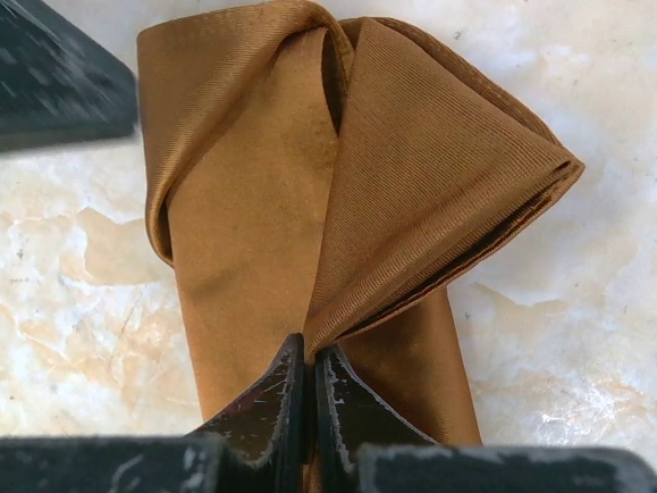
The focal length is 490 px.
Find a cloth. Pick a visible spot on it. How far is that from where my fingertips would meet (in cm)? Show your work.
Where the fingertips would meet: at (312, 344), depth ≈ 14.9 cm
Cloth: at (354, 167), depth ≈ 13.4 cm
Ahead = object depth − fingertip depth = 13.4 − 14.9 = -1.5 cm
Right of the fingertips ≈ 1.2 cm
Down from the fingertips ≈ -5.0 cm
Straight-line distance = √(ahead² + right² + down²) = √((-1.5)² + 1.2² + (-5.0)²) = 5.4 cm
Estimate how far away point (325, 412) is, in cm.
8.9
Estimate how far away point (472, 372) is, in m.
0.159
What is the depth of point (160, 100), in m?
0.153
